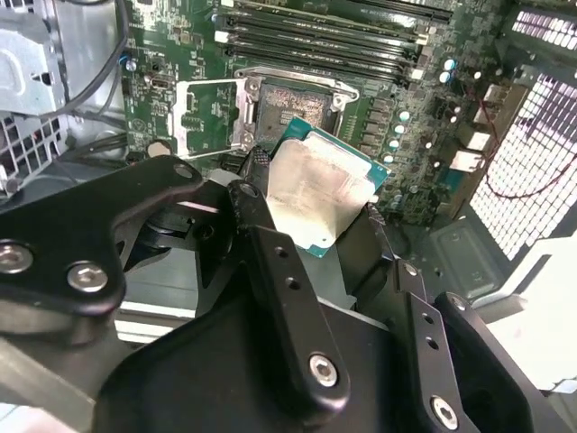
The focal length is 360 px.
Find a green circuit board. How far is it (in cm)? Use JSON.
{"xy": [388, 49], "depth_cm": 27.1}
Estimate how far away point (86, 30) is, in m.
0.282
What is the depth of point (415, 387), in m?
0.069
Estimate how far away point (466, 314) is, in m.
0.106
